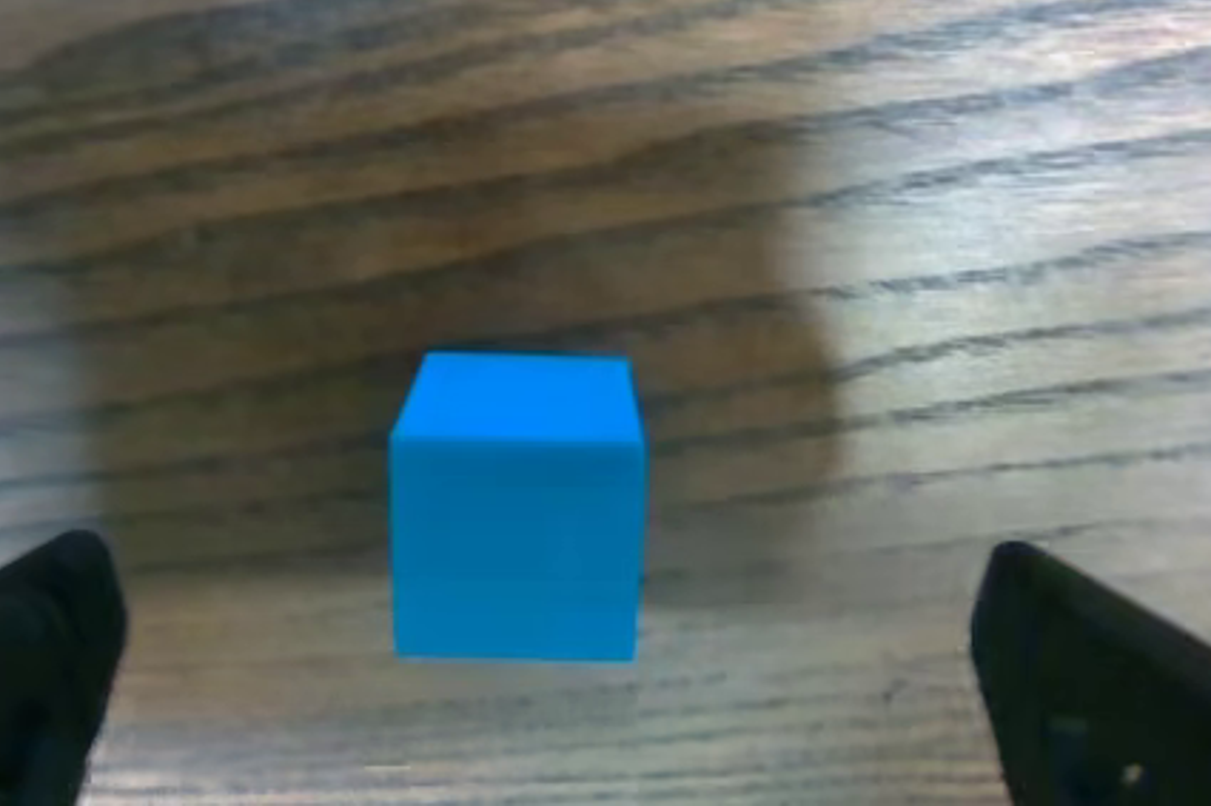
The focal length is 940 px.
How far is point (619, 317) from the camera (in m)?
0.12
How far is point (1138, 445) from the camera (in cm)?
11.8
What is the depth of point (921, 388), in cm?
11.7
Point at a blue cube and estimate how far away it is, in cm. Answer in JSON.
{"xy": [514, 505], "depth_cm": 9.4}
